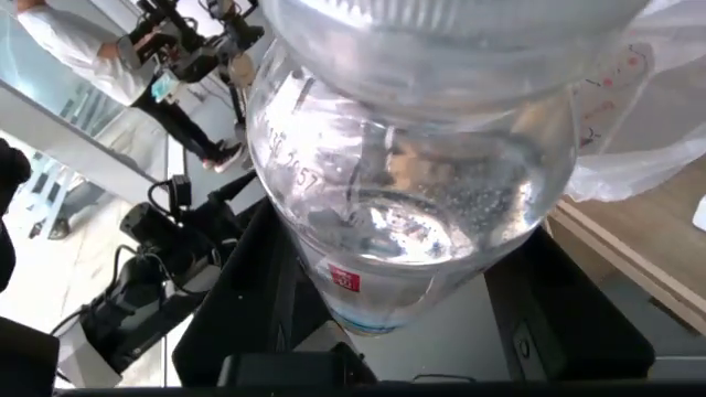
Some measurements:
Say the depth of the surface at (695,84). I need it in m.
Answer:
0.493 m
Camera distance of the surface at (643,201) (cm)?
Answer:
46.1 cm
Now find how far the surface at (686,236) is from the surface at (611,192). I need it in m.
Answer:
0.114 m
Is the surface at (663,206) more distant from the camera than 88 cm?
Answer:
no
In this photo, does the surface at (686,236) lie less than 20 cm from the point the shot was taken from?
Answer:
no
